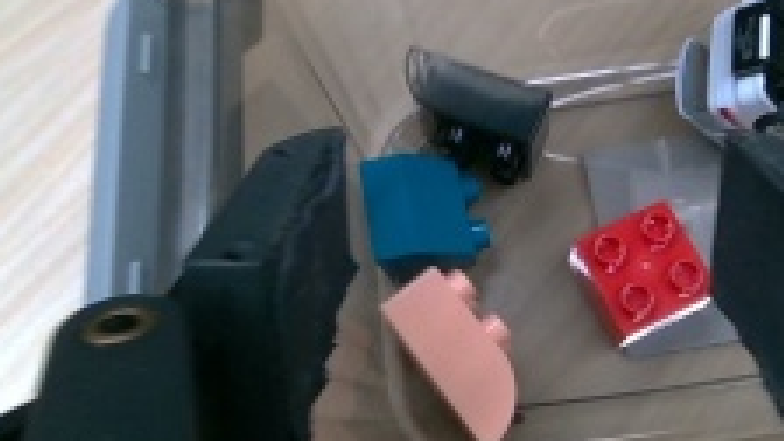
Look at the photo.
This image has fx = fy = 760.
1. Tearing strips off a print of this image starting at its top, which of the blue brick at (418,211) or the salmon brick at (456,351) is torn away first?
The blue brick
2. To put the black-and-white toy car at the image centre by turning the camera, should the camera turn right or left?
Right
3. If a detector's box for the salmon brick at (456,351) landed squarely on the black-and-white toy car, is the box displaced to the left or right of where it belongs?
Right
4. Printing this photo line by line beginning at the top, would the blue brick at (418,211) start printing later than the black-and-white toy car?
Yes
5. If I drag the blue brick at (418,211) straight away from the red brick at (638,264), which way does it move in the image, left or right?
Left
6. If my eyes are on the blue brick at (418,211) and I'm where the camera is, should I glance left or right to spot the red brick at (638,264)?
Right
